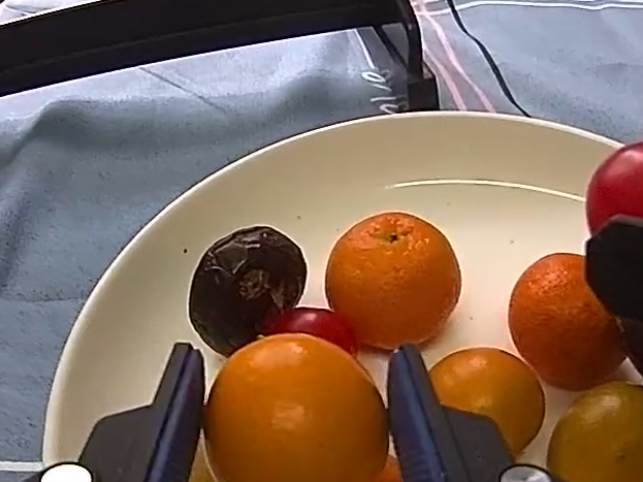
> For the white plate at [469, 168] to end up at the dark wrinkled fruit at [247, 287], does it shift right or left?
left
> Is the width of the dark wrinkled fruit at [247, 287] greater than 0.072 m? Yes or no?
No
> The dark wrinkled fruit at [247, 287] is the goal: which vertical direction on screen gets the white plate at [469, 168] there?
down
